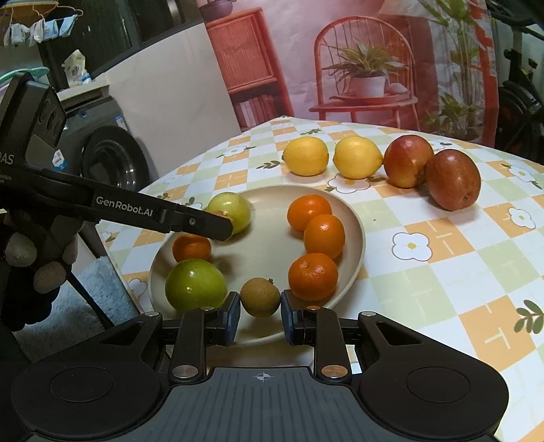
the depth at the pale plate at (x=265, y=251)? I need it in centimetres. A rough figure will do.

24 cm

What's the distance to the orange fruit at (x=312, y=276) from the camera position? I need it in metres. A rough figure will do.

0.17 m

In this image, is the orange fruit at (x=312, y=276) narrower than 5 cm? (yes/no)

Yes

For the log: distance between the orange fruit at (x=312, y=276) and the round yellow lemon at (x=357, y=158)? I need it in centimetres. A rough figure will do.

18 cm

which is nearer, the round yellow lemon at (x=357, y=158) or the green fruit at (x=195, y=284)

The green fruit

